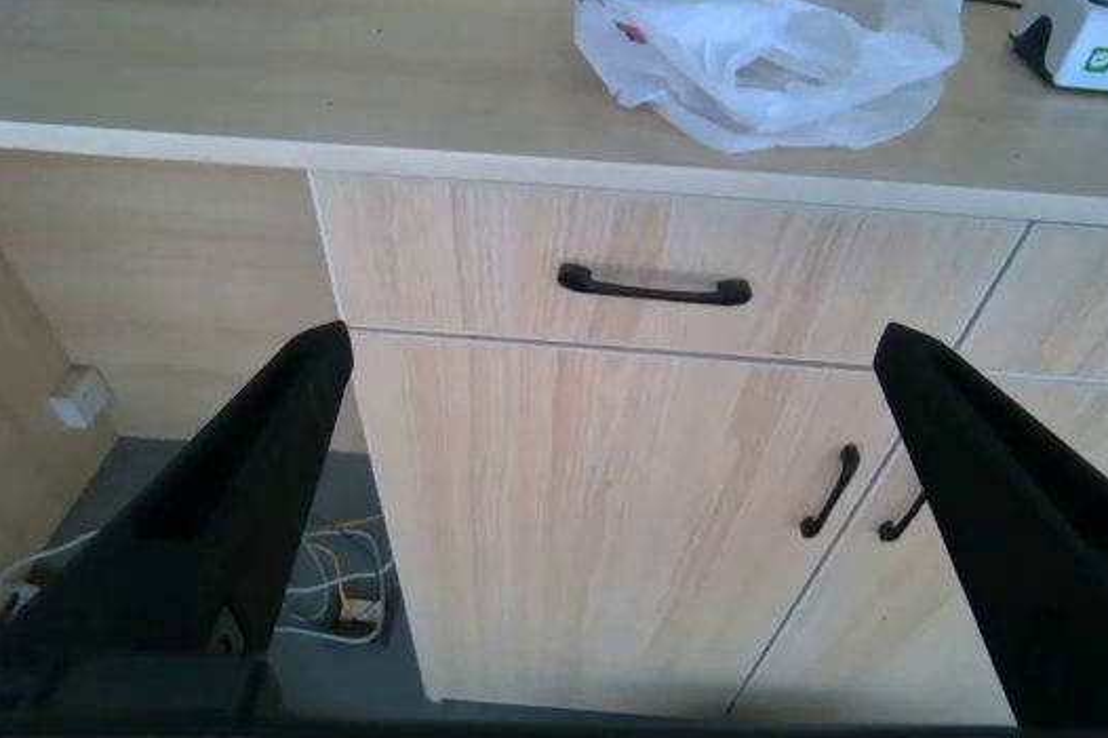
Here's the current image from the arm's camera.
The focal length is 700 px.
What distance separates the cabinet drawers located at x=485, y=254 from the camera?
That's 46.0 cm.
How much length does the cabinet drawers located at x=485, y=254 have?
Roughly 43.9 cm at its longest.
